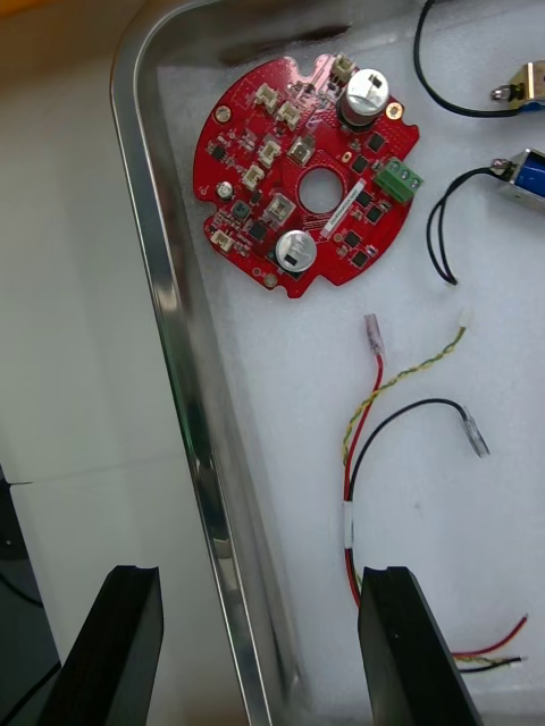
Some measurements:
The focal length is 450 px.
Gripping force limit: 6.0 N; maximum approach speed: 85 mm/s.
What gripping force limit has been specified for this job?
The specified gripping force limit is 6.0 N.
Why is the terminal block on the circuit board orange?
The terminal block on the circuit board is green, not orange.
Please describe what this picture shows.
A black two-fingered gripper is positioned above a metal tray with a white lining, which holds a round red circuit board, a bundle of coloured wires and two partly visible components with black leads.
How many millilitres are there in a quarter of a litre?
250 millilitres.
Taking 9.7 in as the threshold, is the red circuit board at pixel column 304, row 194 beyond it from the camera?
no
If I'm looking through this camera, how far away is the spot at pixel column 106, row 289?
around 8.4 in
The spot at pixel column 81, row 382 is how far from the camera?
around 8.7 in
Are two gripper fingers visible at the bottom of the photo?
Yes, two black gripper fingers are visible at the bottom.
